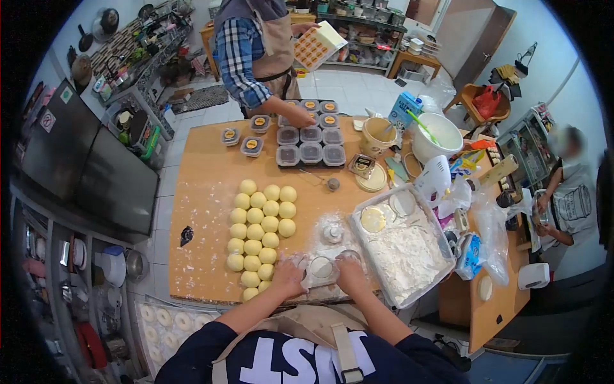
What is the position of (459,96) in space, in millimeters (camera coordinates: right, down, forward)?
(1832, -1273, 1671)

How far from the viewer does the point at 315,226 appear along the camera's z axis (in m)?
0.632

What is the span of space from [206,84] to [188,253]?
205.6cm

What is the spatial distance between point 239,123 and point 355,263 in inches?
27.53

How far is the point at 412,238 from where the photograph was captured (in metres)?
0.612

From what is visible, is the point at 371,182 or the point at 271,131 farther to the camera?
the point at 271,131

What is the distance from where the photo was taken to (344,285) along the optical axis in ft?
1.558

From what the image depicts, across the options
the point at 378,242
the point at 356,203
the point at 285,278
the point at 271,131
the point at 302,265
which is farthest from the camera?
the point at 271,131

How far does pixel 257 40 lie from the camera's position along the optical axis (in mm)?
500

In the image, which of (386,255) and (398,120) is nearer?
(386,255)

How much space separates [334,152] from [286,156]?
171mm

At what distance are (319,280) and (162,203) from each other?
1.587 meters

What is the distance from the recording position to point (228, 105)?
5.685 feet

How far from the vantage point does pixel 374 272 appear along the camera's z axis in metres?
0.590

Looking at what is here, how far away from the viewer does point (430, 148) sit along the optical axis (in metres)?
0.588

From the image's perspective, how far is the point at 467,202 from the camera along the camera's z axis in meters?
0.580

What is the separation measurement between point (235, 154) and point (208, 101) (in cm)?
157.1

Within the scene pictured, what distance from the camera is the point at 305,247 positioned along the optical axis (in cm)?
60.8

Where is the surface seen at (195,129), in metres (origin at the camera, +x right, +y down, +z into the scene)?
(-0.526, -0.314, 0.739)

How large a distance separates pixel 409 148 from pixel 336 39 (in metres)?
0.659

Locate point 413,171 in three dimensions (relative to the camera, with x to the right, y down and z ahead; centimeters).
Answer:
(41.3, -11.2, 71.6)

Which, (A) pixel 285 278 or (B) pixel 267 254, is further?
(B) pixel 267 254

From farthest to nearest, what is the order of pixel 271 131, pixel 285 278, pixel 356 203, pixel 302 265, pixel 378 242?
pixel 271 131, pixel 356 203, pixel 378 242, pixel 302 265, pixel 285 278
